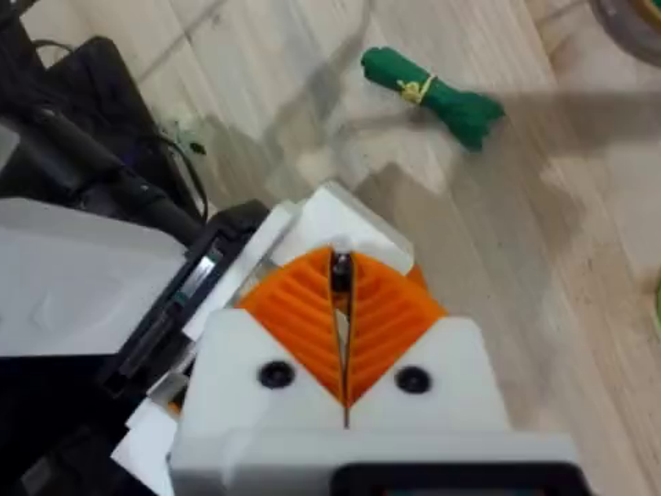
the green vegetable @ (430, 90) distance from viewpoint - 33.5 cm
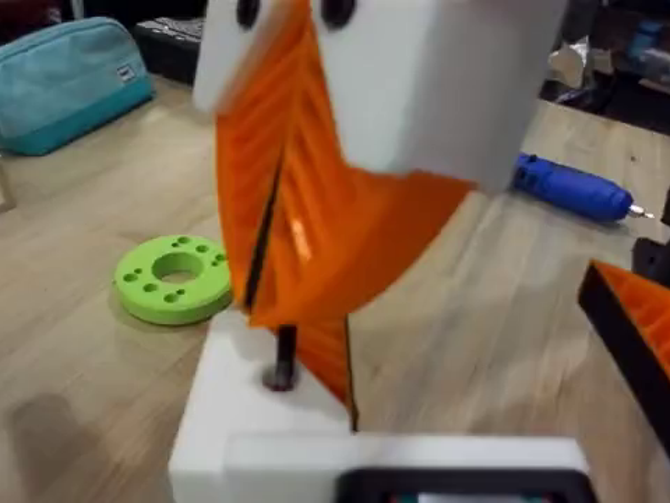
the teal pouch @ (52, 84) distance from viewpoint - 54.1 cm
